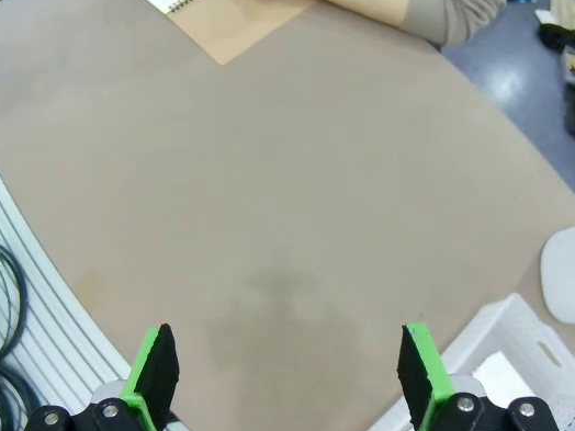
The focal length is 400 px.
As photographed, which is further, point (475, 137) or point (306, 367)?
point (475, 137)

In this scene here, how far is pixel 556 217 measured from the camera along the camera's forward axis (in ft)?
1.571

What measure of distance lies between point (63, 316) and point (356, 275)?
47.3cm

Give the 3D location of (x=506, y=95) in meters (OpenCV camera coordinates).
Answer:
(0.957, -0.531, 1.518)

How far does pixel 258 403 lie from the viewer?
424mm

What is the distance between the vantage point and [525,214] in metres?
0.479

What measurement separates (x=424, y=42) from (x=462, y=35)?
0.196 feet

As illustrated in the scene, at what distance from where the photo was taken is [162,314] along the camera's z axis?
0.443 metres

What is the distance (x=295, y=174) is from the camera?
48.3 cm

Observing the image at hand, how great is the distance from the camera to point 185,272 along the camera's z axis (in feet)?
1.492

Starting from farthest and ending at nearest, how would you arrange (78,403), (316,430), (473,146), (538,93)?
(538,93) → (78,403) → (473,146) → (316,430)

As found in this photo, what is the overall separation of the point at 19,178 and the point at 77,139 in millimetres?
106

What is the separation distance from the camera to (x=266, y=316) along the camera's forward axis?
1.463 ft

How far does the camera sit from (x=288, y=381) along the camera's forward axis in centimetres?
43.0

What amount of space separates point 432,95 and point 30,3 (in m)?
0.707

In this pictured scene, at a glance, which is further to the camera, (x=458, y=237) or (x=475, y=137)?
(x=475, y=137)

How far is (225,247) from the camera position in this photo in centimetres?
46.2

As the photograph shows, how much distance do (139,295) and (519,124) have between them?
5.391 ft

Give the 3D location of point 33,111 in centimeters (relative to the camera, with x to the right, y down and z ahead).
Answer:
(-37.9, -15.7, 49.8)

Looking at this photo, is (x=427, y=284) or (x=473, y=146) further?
(x=473, y=146)

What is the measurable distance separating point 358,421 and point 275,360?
0.405 ft

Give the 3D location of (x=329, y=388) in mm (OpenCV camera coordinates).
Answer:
(48, 199, 428)

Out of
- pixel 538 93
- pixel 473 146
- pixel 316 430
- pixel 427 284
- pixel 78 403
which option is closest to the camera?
pixel 316 430
